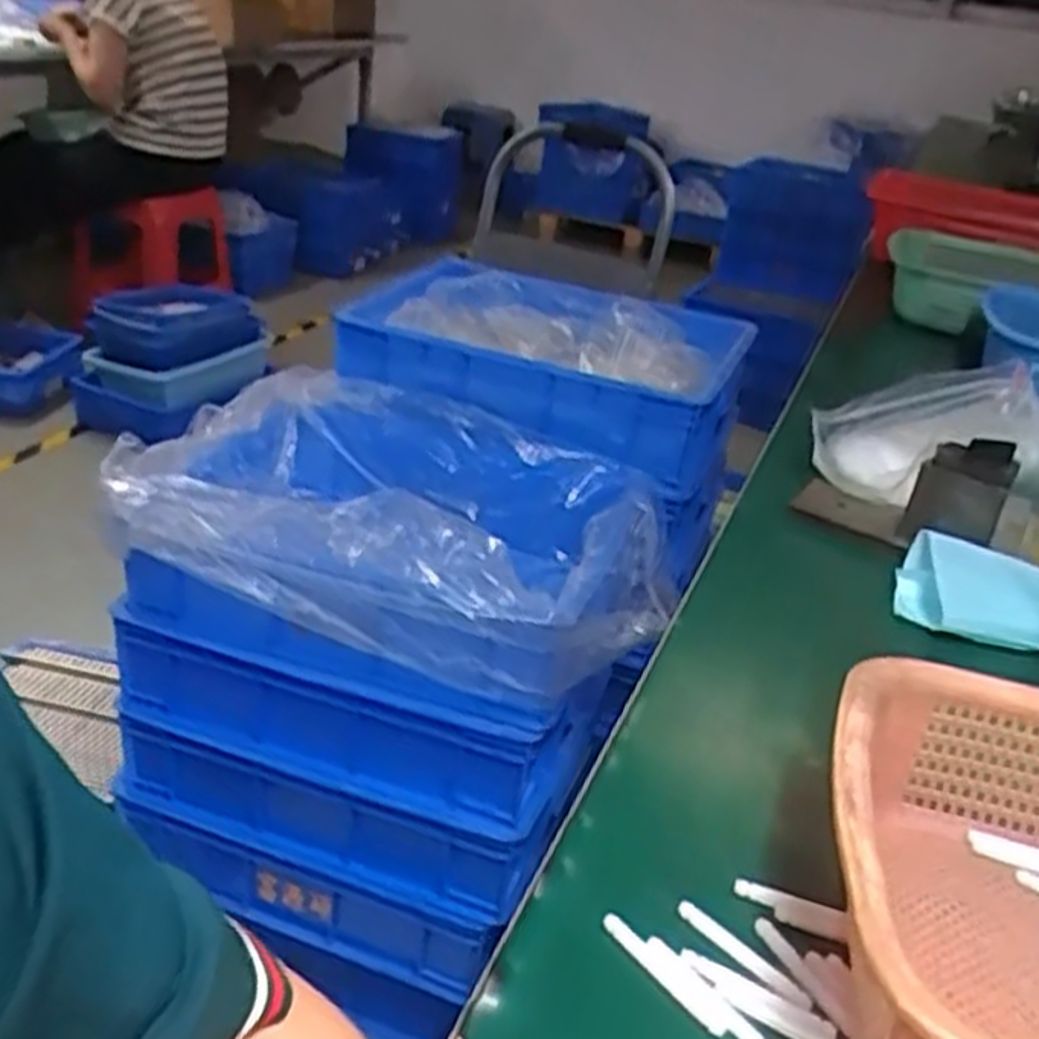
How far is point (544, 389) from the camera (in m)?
1.060
